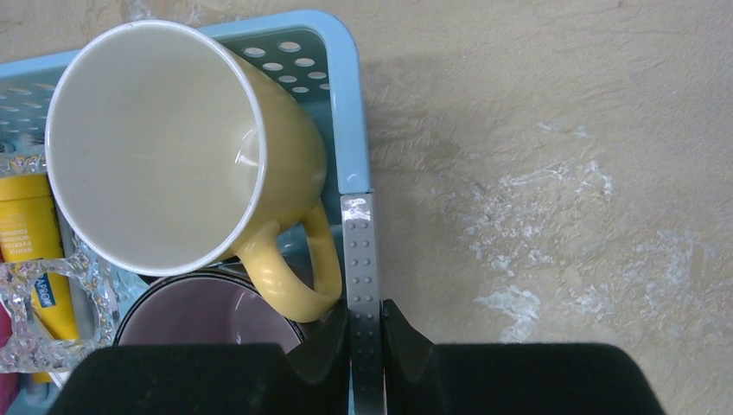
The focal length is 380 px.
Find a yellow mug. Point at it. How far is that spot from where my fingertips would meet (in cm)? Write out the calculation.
Where the fingertips would meet: at (367, 304), depth: about 14.6 cm
Yellow mug: at (187, 151), depth: about 16.0 cm
Ahead = object depth - fingertip depth = 16.0 - 14.6 = 1.4 cm
Right of the fingertips: about -7.7 cm
Down from the fingertips: about -6.2 cm
Total distance = sqrt(ahead^2 + right^2 + down^2) = sqrt(1.4^2 + (-7.7)^2 + (-6.2)^2) = 10.0 cm
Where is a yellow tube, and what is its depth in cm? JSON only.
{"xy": [28, 224], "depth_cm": 22.3}
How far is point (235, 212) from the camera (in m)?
0.166
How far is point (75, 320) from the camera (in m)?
0.227
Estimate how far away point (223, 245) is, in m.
0.113
